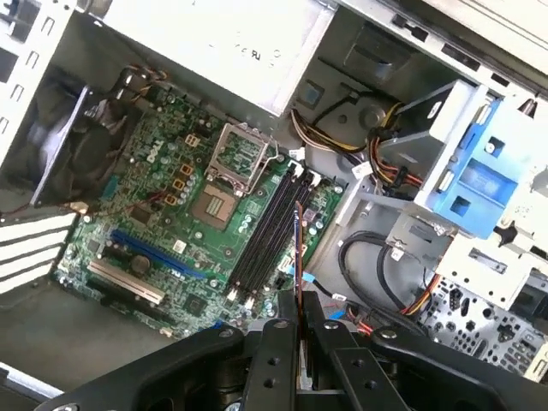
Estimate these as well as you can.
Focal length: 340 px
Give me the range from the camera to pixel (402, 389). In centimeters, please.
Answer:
Close to 10.0 centimeters.
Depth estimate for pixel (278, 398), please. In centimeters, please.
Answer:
About 7.4 centimeters.
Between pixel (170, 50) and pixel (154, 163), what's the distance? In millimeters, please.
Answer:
Approximately 168 millimeters.
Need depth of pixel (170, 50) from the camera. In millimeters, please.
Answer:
Pixel (170, 50) sits about 216 millimeters away.
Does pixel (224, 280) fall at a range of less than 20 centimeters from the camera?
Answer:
no
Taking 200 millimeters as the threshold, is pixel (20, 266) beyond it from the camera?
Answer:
yes
